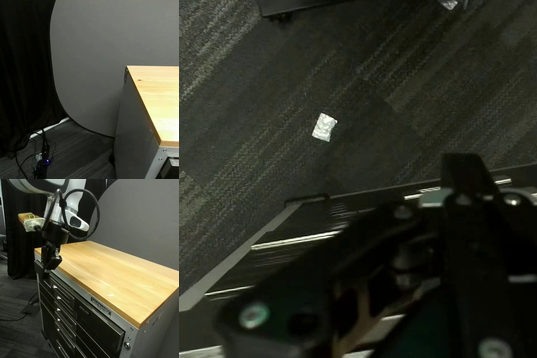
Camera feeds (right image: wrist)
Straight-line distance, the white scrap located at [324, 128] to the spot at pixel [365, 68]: 18.0 cm.
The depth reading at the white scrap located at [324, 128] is 104.7 cm.
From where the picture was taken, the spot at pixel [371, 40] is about 99.7 cm away.
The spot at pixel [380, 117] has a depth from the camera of 102.9 cm.
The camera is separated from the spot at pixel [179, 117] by 107.7 cm.
